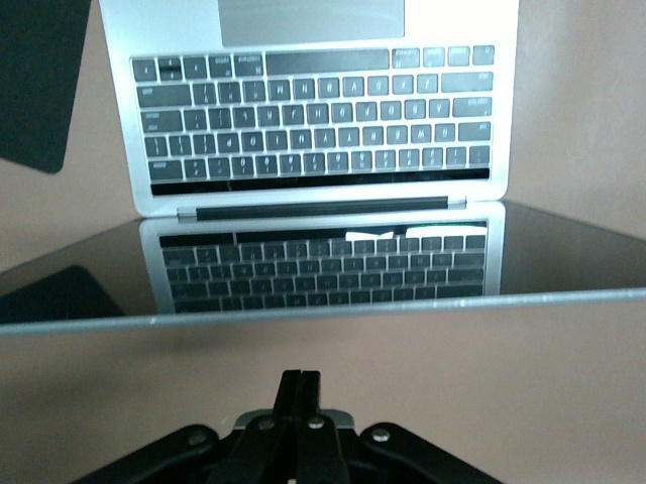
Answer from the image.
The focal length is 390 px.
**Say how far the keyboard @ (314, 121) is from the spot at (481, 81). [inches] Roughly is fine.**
about 5 inches

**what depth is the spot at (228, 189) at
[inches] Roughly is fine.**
about 12 inches

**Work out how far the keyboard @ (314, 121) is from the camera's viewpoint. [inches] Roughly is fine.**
about 12 inches

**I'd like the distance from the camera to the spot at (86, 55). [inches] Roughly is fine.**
about 12 inches

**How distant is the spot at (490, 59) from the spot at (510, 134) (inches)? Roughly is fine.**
about 2 inches

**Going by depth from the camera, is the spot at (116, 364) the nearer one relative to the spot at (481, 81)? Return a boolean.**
false

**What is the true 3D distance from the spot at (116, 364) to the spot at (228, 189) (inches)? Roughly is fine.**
about 8 inches

